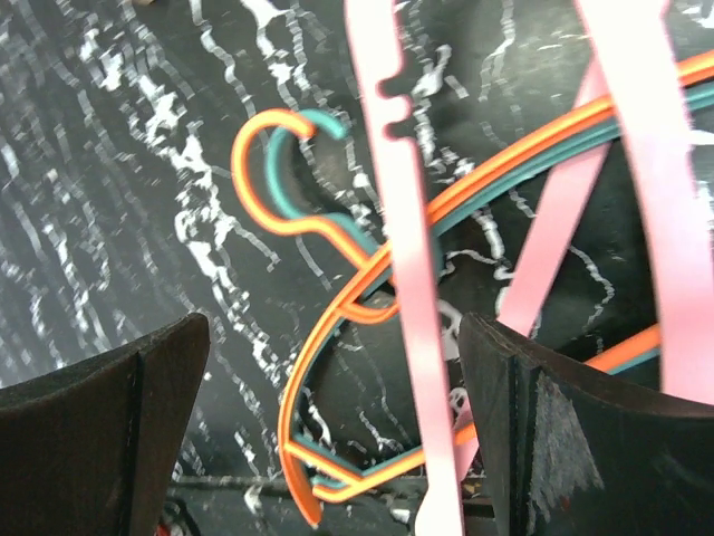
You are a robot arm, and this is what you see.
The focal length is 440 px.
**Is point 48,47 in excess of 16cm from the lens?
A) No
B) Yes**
B

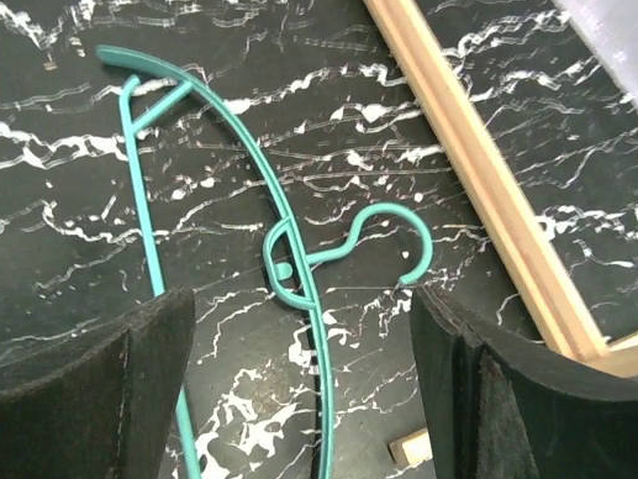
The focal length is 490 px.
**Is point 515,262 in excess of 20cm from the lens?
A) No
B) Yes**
B

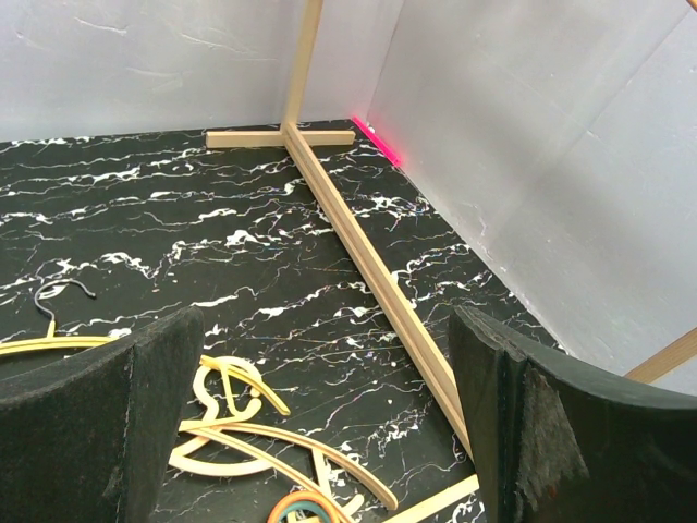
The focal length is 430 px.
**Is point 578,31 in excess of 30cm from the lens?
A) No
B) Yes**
B

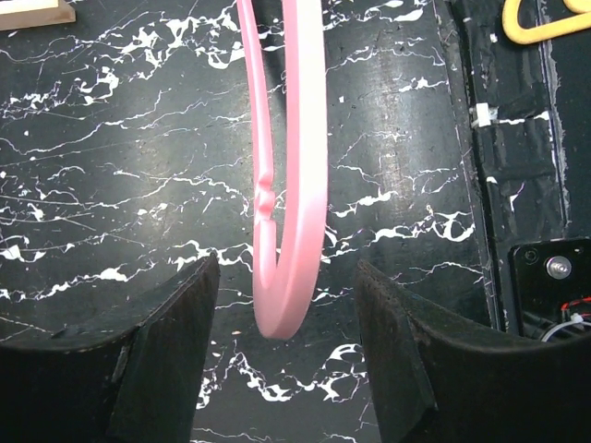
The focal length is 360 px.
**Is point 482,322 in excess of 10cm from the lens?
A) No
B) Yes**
B

